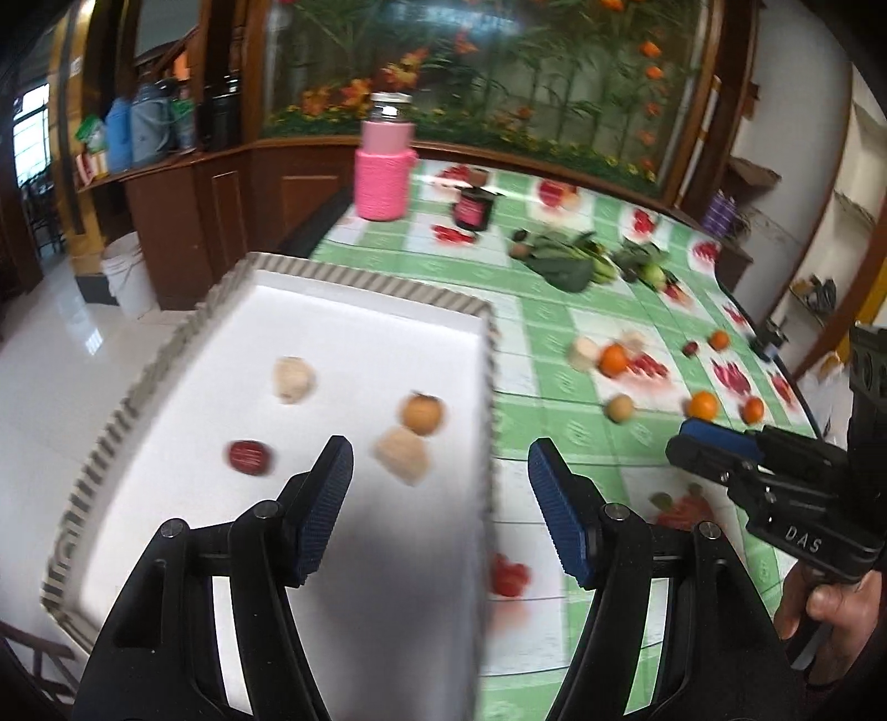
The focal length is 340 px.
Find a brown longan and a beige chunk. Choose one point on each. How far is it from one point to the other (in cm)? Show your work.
Brown longan: pixel (423, 414), depth ≈ 20.9 cm
Beige chunk: pixel (402, 453), depth ≈ 18.3 cm
Difference across the image ≈ 2.1 cm
Depth difference = 20.9 - 18.3 = 2.6 cm
Straight-line distance = √(difference across the image² + depth difference²) = √(2.1² + 2.6²) = 3.3 cm
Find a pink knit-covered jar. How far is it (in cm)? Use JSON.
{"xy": [384, 167], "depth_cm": 39.5}
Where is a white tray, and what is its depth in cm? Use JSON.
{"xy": [344, 311], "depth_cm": 28.9}
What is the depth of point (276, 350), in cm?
24.3
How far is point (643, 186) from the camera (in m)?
1.180
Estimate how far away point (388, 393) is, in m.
0.239
